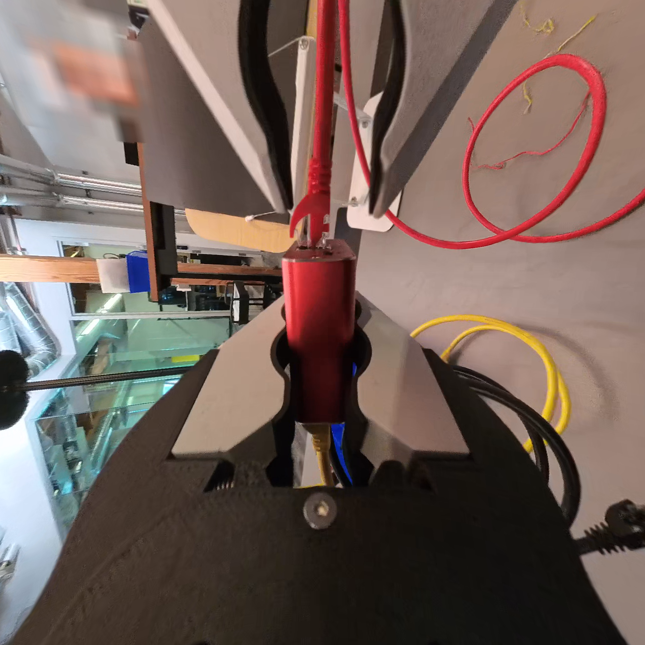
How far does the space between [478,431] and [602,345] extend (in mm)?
261

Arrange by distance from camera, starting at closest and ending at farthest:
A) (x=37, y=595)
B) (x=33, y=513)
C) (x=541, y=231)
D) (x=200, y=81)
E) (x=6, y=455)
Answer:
(x=200, y=81) < (x=541, y=231) < (x=6, y=455) < (x=33, y=513) < (x=37, y=595)

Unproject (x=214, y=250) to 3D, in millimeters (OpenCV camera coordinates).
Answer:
(-1534, -1028, 3843)

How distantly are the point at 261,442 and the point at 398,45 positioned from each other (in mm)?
90

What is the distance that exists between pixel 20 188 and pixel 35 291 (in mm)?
1116

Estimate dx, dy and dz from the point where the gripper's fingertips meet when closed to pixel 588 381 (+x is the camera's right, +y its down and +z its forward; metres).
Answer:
(0.237, 0.069, 0.090)

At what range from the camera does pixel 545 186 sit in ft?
0.87

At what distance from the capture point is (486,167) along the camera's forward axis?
0.32 meters

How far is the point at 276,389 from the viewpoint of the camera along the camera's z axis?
0.08 metres

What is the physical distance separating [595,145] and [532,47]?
0.15 m

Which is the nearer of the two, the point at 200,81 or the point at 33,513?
the point at 200,81

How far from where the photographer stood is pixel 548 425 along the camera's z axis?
0.12 m

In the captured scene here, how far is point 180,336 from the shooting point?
479.4 centimetres

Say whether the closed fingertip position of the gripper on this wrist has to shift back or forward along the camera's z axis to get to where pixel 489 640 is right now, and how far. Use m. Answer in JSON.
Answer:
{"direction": "back", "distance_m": 0.115}

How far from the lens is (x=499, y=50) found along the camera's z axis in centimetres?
29.9

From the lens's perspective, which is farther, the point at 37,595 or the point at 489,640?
the point at 37,595

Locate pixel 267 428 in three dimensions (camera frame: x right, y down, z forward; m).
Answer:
(-0.014, 0.027, 0.068)

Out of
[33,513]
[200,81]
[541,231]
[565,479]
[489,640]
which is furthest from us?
[33,513]

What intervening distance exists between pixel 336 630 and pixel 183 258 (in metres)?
5.02

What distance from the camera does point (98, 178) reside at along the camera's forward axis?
3383mm

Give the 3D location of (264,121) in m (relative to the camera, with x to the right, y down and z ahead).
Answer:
(-0.014, -0.047, 0.063)

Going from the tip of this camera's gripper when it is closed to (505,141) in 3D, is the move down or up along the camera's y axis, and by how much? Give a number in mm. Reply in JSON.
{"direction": "up", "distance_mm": 183}

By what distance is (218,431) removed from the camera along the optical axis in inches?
2.64

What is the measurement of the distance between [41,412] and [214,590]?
12.918 feet

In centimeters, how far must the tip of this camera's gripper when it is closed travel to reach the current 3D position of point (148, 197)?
64.9

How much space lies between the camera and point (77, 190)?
342.3 centimetres

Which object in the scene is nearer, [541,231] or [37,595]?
[541,231]
